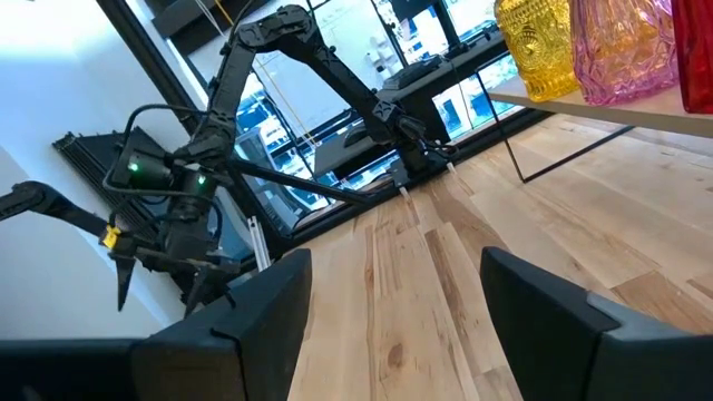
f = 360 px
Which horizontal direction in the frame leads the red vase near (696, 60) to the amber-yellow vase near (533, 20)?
left
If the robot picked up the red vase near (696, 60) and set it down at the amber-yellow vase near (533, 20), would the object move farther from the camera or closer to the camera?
farther
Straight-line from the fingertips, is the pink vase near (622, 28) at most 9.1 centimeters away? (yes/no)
no
